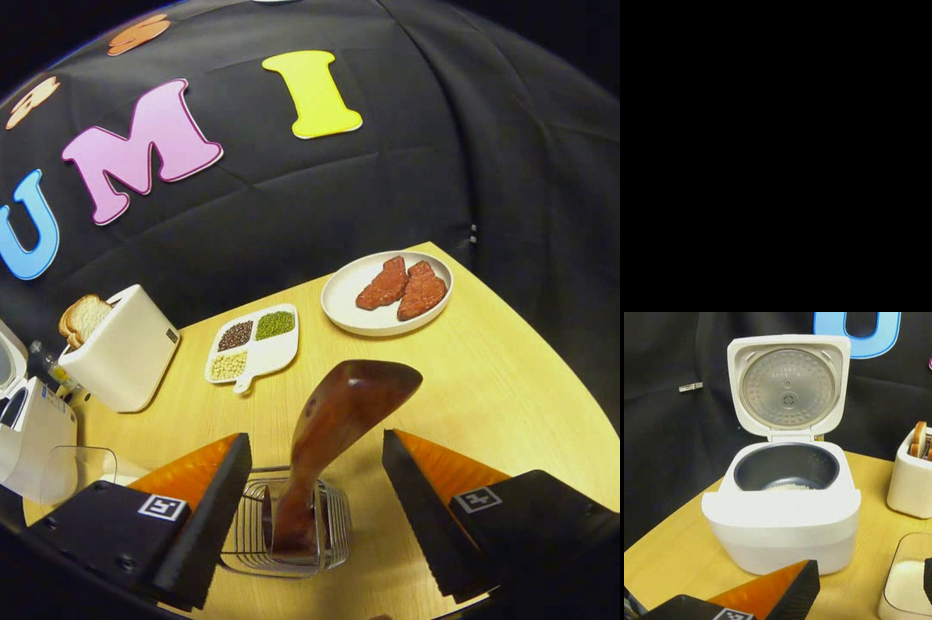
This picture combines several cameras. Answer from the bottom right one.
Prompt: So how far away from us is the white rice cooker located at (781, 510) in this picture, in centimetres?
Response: 30.0 centimetres.

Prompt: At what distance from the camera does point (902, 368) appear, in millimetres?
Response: 581 millimetres.

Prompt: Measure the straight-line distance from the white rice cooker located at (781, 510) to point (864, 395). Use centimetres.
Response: 56.8 centimetres.

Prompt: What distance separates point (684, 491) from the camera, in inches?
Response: 42.1 inches.

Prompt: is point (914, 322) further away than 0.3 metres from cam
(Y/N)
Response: Y.

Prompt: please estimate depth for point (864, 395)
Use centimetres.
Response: 69.2 centimetres.

